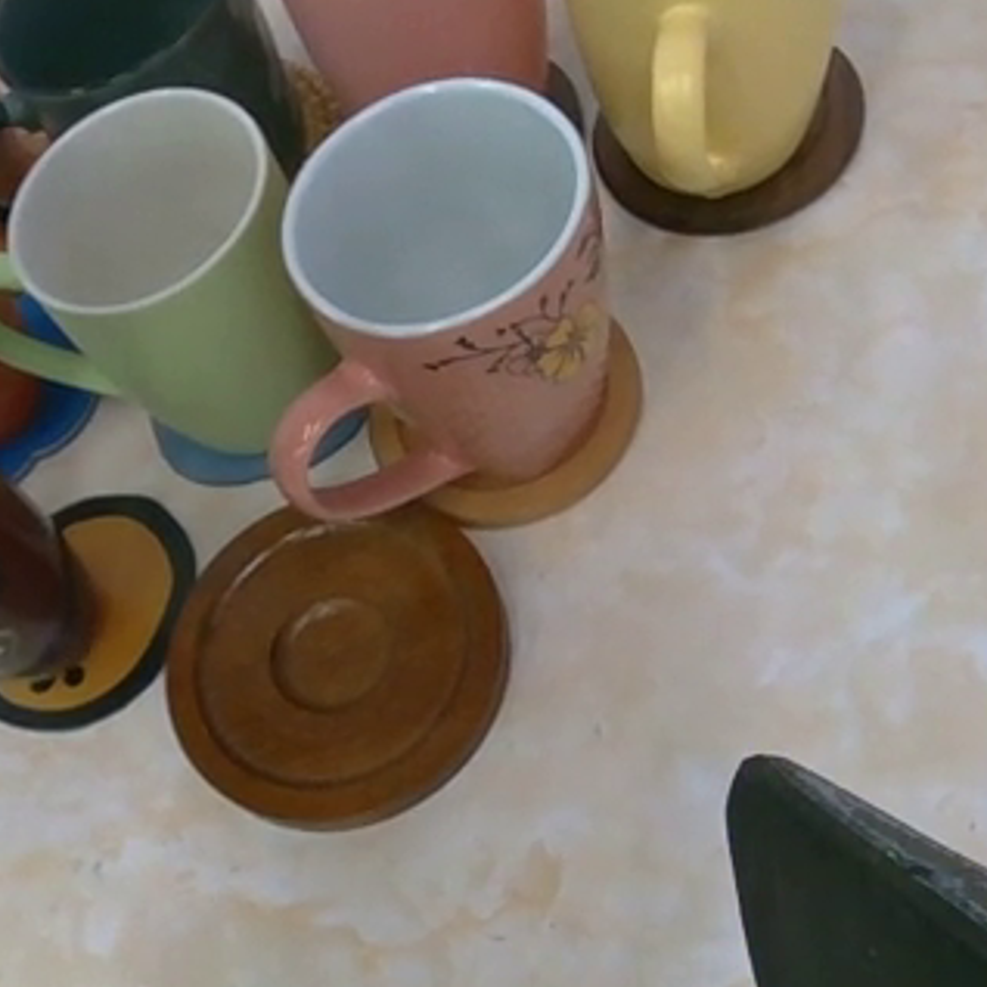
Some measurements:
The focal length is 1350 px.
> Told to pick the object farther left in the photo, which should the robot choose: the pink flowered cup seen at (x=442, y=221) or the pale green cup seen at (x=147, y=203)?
The pale green cup
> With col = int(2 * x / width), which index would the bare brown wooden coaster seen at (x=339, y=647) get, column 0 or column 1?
Column 0
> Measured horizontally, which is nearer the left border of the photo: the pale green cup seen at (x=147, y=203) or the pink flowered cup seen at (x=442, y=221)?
The pale green cup
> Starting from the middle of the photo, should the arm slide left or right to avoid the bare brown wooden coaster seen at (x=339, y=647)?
Right
